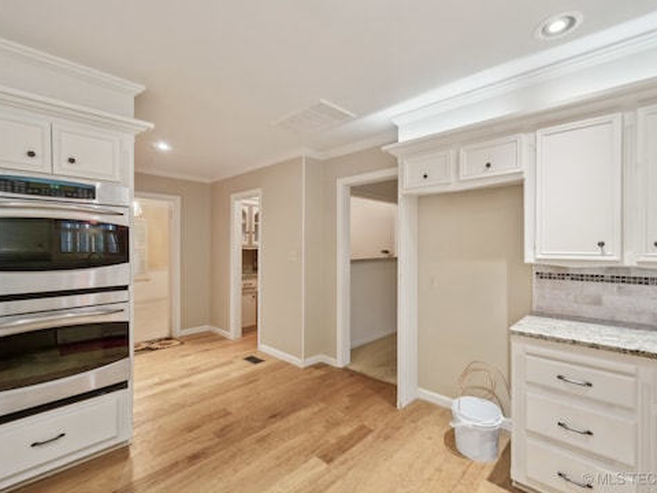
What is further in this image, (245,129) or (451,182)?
(245,129)

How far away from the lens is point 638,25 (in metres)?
1.56

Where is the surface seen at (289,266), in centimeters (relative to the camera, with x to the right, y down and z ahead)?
(-45, 24, 397)

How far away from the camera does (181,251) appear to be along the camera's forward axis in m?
5.09

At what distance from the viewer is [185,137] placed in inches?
137

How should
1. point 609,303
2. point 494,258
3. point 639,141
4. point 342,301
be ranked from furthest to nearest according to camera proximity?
point 342,301
point 494,258
point 609,303
point 639,141

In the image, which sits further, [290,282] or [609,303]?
[290,282]

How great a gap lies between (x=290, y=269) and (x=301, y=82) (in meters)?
2.20

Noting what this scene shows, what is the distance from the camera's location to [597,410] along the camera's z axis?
1.51 metres

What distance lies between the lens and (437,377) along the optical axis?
2.77 m

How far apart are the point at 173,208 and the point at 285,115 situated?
3023 mm

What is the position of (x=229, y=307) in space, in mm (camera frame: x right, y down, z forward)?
(-1488, 933, 5042)

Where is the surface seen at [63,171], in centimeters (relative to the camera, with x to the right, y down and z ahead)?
(-159, -45, 208)

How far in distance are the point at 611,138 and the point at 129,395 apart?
11.1 ft

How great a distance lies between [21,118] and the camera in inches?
77.2

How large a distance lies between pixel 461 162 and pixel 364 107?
94 cm

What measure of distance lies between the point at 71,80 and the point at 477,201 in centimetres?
296

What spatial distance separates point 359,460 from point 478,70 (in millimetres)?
2717

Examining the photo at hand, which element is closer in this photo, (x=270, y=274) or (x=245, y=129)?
(x=245, y=129)

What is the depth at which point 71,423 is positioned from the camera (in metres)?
2.09

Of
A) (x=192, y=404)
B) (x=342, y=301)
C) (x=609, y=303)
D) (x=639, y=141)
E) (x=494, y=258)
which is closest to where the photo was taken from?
(x=639, y=141)

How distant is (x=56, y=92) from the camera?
218 cm

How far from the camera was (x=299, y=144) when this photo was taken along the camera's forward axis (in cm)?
359
